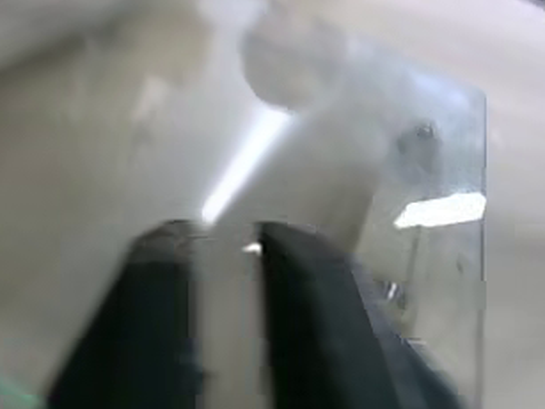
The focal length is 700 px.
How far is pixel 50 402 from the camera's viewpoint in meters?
0.069

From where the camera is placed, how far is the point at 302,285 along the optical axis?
0.254ft

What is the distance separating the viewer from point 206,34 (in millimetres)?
359

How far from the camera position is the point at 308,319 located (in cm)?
7.3

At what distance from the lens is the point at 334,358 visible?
0.222ft

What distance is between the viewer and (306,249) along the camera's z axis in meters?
0.086
